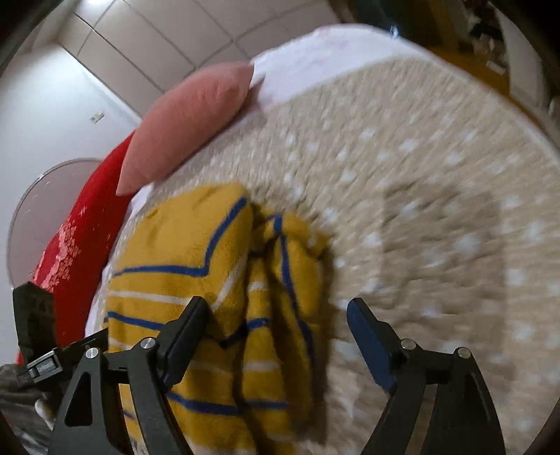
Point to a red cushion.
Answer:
(73, 238)

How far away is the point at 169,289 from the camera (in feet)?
0.424

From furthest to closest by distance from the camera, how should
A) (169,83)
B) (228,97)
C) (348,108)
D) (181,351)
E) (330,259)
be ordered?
(169,83), (228,97), (348,108), (330,259), (181,351)

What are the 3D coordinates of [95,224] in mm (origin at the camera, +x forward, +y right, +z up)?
(494, -561, 50)

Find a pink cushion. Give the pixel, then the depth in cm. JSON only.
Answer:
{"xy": [189, 118], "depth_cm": 31.3}

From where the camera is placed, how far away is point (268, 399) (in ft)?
0.278

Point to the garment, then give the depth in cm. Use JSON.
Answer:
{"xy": [182, 259], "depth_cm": 13.6}

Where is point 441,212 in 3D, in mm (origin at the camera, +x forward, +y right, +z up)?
(102, 100, 17)

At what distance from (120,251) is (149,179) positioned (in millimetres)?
194

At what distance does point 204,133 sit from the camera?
35.7 centimetres

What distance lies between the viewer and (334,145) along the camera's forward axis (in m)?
0.186

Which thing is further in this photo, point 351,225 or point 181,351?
point 351,225

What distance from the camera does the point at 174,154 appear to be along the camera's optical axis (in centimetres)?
38.1

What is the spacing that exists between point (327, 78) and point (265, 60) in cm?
63.1

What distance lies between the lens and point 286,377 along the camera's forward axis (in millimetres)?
99

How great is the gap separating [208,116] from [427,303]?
387 millimetres

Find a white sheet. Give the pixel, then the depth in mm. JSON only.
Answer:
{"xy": [315, 59], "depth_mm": 394}

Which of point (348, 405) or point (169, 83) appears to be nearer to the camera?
point (348, 405)

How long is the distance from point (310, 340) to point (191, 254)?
0.091 m

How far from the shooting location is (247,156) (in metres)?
0.269

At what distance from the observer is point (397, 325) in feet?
0.303
